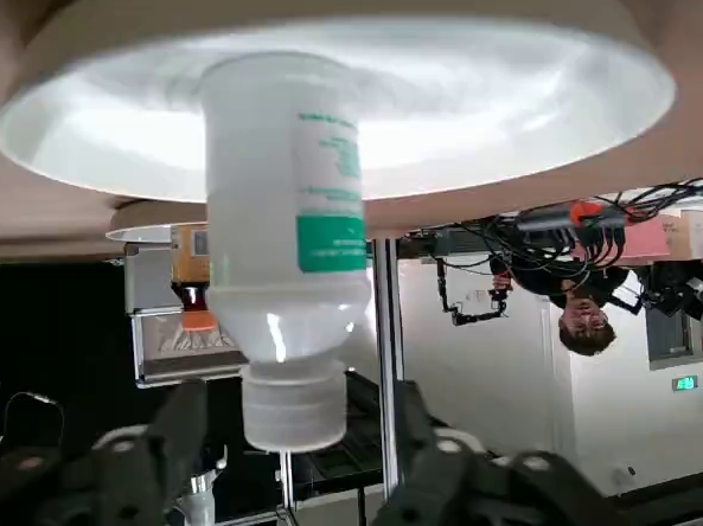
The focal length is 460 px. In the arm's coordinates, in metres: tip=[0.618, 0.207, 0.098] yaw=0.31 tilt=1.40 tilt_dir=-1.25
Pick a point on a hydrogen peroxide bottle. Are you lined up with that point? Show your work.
Hydrogen peroxide bottle: pixel (289, 255)
Where the gripper would land if it went straight down: (279, 117)
Offset right in the image ≈ 0.004 m
Offset up in the image ≈ 0.047 m (as if seen from straight overhead; perspective puts the point's pixel below the landing spot)
Image right, in the arm's axes = (cos(yaw), sin(yaw)) = (cos(0.31), sin(0.31)) = (0.952, 0.305)
Image up, in the arm's axes = (-sin(yaw), cos(yaw)) = (-0.305, 0.952)
Move = offset right × image right + offset up × image up = 0.004 × (0.952, 0.305) + 0.047 × (-0.305, 0.952) = (-0.011, 0.046) m
Target = tip + move = (0.618, 0.207) + (-0.011, 0.046) = (0.607, 0.253) m
Distance to move = √((-0.011)² + 0.046²) = 0.047 m
Lined up (within 0.02 m)? 0.047 ≥ 0.02, so no
